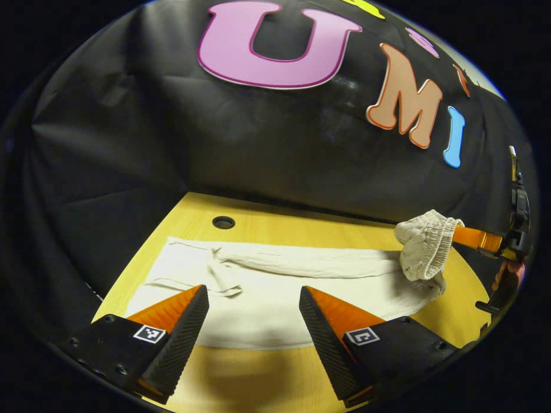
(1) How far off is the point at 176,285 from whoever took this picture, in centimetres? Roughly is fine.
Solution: Depth: 23 cm.
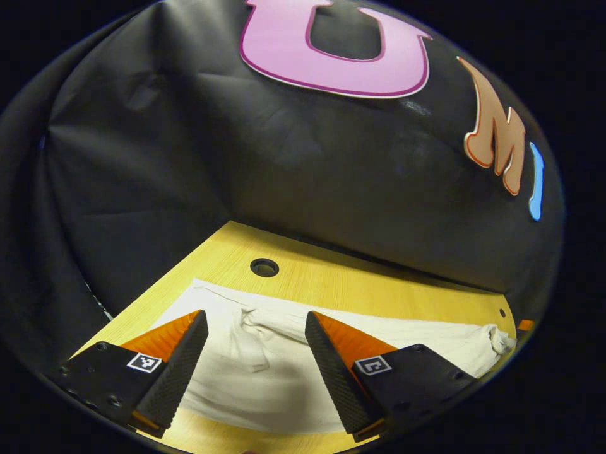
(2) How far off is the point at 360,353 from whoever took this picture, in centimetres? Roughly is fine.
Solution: Depth: 9 cm.
